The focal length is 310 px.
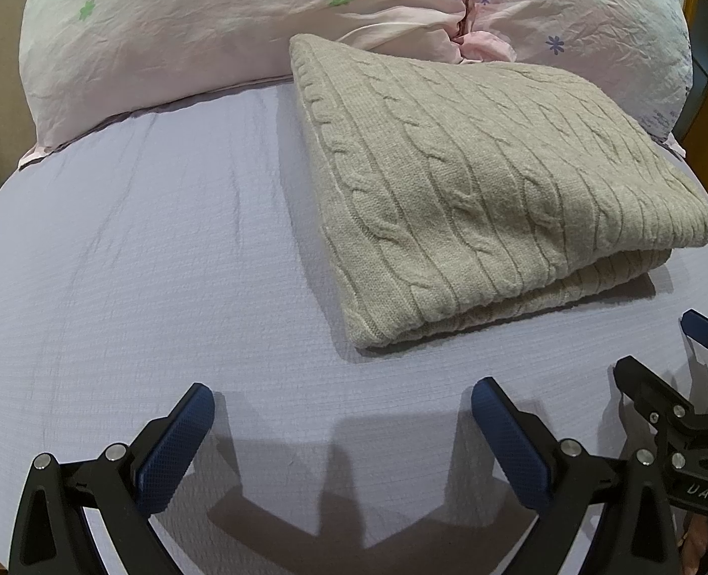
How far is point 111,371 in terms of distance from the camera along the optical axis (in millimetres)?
118

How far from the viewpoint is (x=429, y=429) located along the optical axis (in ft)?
0.378

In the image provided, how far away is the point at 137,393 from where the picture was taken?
11.5cm

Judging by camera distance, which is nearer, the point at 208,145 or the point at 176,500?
the point at 176,500

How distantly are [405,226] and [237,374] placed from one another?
0.298ft

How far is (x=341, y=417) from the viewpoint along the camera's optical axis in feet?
0.384

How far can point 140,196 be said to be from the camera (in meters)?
0.178

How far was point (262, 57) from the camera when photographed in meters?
0.224

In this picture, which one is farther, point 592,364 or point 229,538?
point 592,364

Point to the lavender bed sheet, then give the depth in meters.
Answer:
(133, 281), 0.144 meters

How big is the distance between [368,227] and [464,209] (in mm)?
37

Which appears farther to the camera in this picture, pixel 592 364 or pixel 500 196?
pixel 592 364

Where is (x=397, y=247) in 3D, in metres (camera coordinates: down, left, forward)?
(-0.015, -0.016, 0.114)

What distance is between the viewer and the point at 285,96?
24.0 cm

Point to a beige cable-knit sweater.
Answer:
(485,190)

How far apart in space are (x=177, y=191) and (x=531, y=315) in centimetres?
22.5

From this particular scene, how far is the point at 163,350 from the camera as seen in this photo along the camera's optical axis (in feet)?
0.414

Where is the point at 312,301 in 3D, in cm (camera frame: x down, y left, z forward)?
(0.6, 1.9, 14.2)

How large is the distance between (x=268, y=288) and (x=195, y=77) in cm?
24.3
